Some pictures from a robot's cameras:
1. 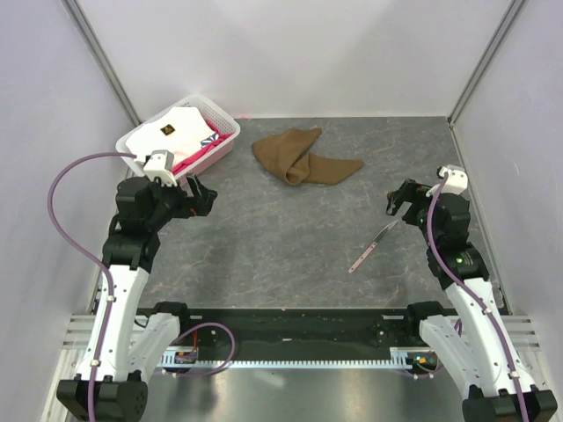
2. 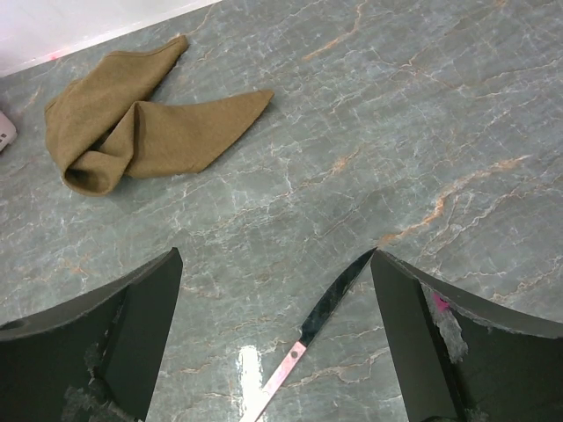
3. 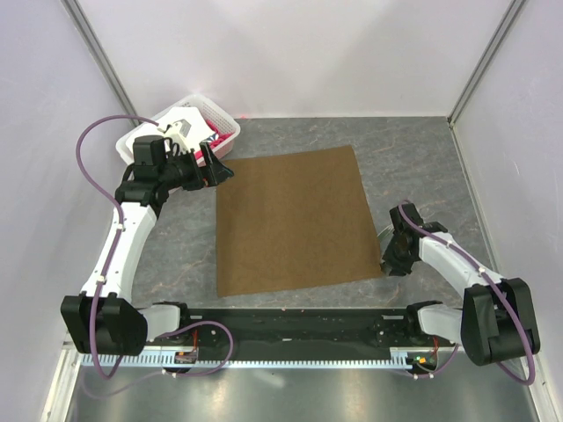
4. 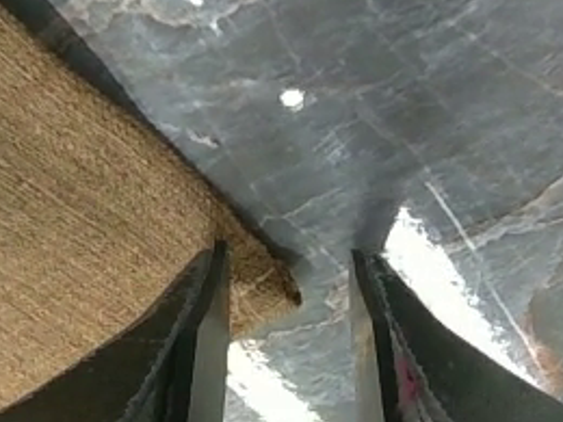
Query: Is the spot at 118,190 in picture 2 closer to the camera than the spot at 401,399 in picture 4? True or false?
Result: false
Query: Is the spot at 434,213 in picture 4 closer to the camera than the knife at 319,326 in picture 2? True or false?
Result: true
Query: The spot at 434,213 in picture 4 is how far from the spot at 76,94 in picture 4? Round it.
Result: about 6 centimetres
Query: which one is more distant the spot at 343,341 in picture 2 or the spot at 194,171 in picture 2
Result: the spot at 194,171 in picture 2
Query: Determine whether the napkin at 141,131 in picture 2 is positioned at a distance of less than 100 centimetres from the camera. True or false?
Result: true
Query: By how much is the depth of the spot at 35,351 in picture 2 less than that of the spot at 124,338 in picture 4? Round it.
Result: 4 centimetres
